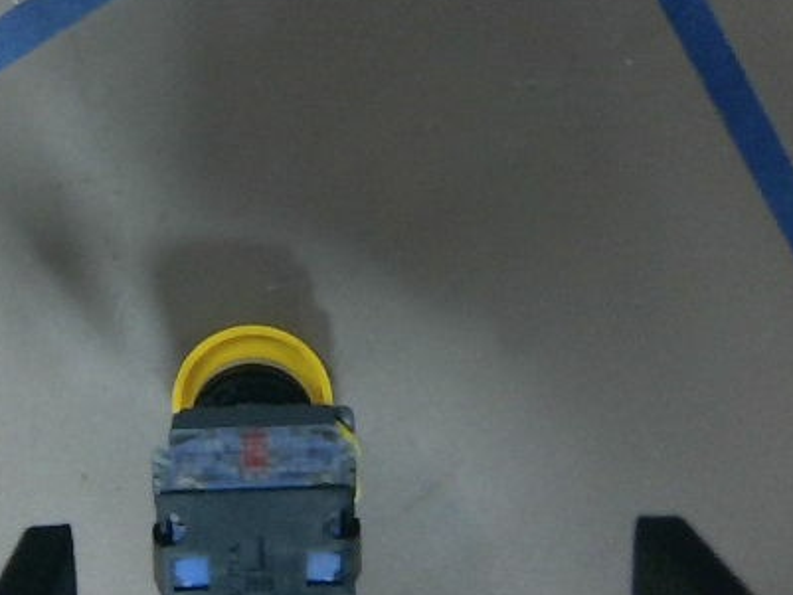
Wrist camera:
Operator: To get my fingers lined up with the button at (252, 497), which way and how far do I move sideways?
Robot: About 0.7 in to the left, I think.
